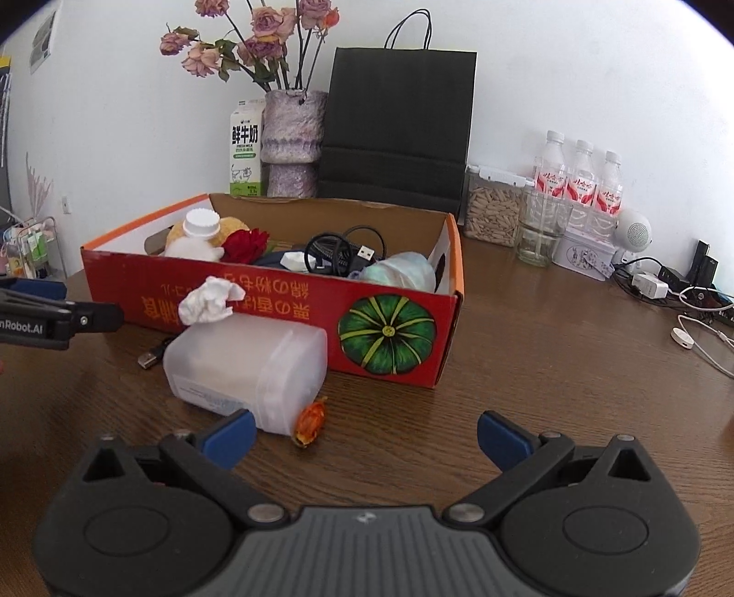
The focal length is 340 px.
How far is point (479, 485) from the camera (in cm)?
16.3
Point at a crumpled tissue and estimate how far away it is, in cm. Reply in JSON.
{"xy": [209, 299], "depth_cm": 17.9}
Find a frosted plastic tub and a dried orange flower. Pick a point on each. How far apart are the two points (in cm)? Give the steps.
Frosted plastic tub: at (248, 363), depth ≈ 16.7 cm
Dried orange flower: at (310, 420), depth ≈ 17.5 cm
Offset across the image ≈ 4.3 cm
Depth offset = 17.5 - 16.7 = 0.8 cm
Distance = sqrt(offset across the image^2 + depth offset^2) = sqrt(4.3^2 + 0.8^2) = 4.4 cm
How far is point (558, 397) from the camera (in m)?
0.23
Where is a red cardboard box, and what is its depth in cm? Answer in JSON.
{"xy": [285, 303], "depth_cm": 20.8}
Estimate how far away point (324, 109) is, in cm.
54.4
